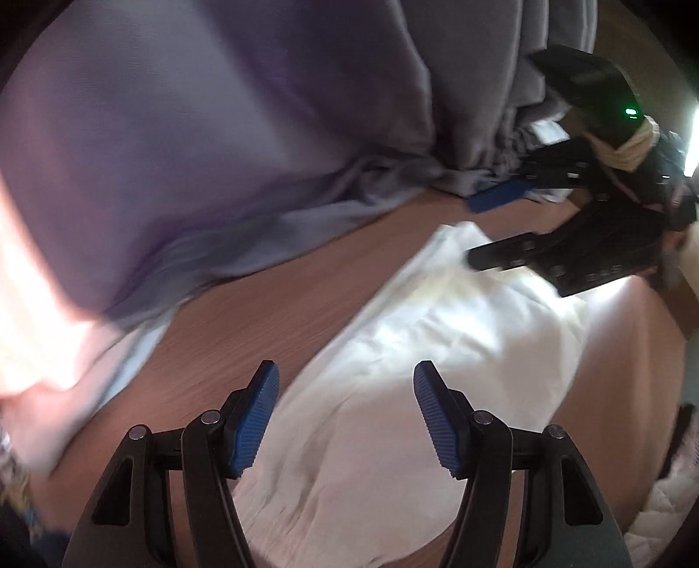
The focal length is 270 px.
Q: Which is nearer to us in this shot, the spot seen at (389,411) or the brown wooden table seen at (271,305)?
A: spot seen at (389,411)
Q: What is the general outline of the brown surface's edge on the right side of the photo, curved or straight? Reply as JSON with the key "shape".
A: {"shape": "curved"}
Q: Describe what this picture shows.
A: A white cloth lies on a brown surface beside a large draped purple-grey fabric, with black gripper jaws with blue pads in front and another black gripper reaching in from the upper right.
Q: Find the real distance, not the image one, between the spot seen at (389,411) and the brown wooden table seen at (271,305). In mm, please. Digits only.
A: 169
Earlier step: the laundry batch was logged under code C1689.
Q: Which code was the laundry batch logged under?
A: C1689
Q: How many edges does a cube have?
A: Twelve edges
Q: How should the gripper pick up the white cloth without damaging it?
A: Pinch a fold or edge of the cloth gently and lift it slowly so it doesn't snag.
